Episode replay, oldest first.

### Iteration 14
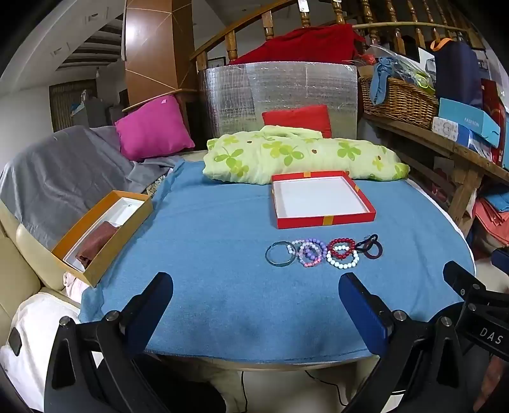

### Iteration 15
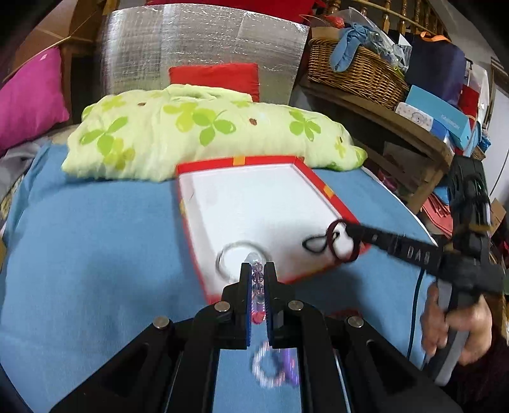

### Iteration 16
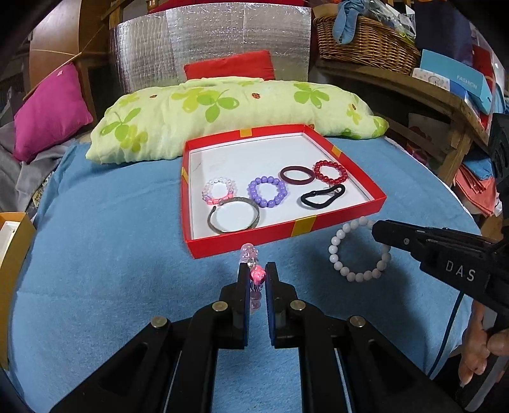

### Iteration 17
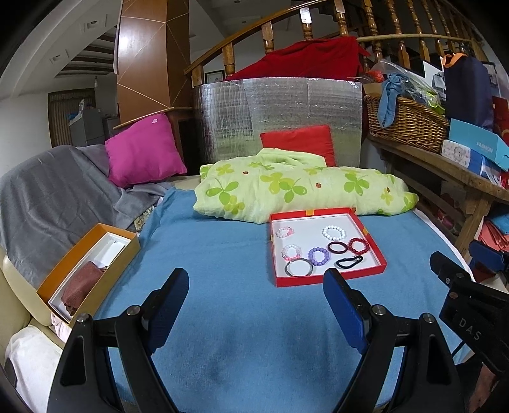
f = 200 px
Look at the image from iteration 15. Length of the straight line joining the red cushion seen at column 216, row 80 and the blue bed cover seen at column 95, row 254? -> about 82.8 centimetres
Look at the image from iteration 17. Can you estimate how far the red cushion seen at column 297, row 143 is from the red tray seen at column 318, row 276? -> about 86.3 centimetres
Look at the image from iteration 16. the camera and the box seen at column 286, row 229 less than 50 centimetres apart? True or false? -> true
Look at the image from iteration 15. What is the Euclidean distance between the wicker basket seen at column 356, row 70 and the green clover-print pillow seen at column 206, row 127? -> about 64.4 centimetres
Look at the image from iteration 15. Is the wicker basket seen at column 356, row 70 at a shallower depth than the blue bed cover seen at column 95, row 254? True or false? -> false
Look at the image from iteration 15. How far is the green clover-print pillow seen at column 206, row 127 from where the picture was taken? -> about 34.4 centimetres
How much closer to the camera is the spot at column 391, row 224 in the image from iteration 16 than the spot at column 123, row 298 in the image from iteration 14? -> 21.0 centimetres
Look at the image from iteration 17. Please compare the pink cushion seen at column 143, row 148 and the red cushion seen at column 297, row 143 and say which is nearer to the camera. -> the pink cushion
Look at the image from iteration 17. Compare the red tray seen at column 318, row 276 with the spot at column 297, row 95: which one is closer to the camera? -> the red tray seen at column 318, row 276
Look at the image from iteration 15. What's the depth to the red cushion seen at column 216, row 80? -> about 69.5 centimetres
